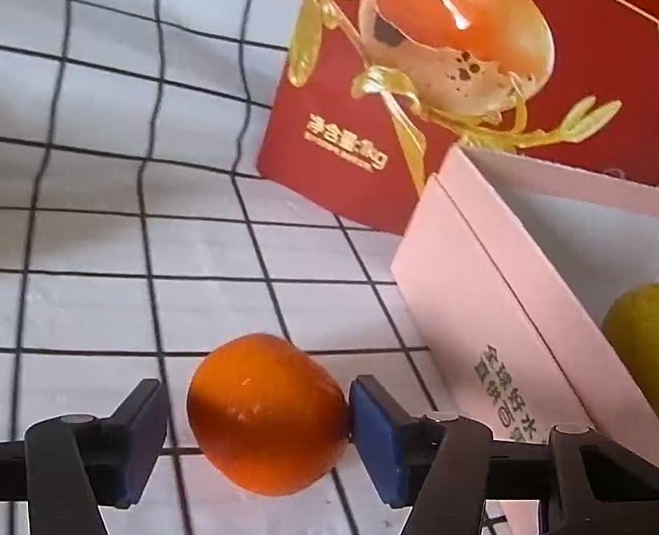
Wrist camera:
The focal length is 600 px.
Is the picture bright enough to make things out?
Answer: Yes, it's well lit, though slightly soft
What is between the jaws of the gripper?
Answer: A round orange fruit
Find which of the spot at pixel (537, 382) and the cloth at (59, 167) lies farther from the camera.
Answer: The cloth at (59, 167)
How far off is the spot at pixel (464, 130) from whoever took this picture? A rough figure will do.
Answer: 10 inches
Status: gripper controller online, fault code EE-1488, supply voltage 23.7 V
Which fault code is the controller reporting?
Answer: EE-1488
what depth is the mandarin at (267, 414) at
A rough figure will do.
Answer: 5 inches
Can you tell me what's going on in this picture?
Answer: A round orange fruit sits between two dark gripper jaws on a white cloth with a black grid pattern. To the right is an open pink box with a yellow-green fruit partly visible inside. Behind it is a red package with a picture of a fruit and golden leaves, plus Chinese writing.
